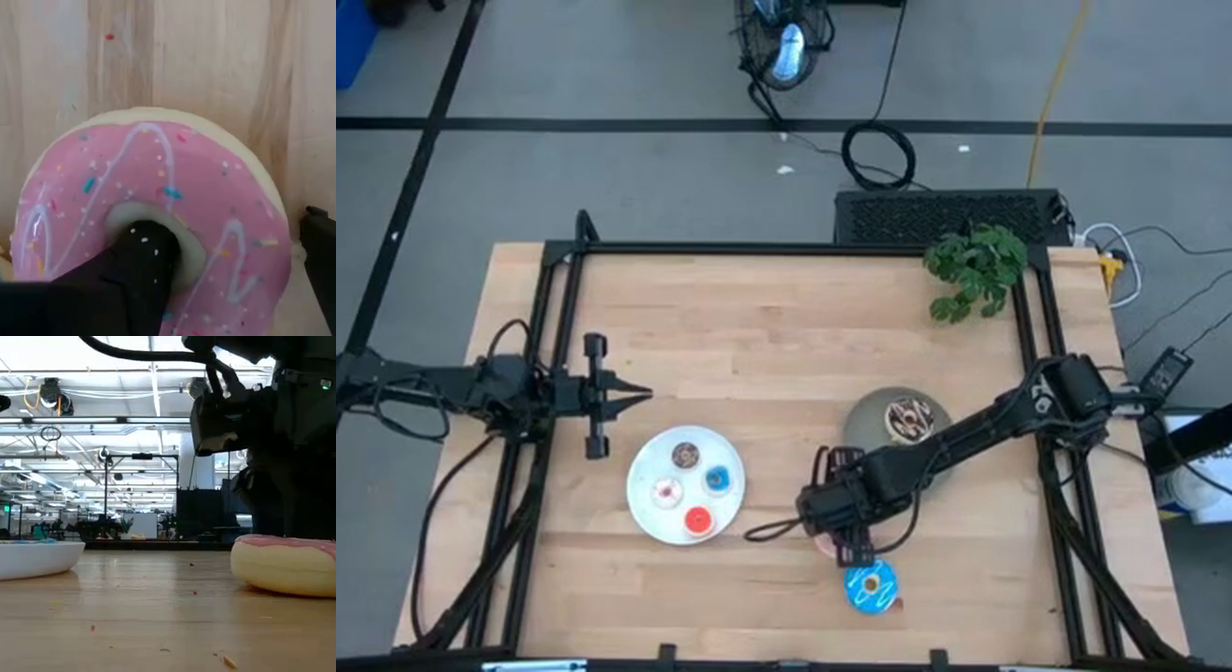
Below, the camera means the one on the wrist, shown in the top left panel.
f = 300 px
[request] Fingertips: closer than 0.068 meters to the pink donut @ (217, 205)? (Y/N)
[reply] Y
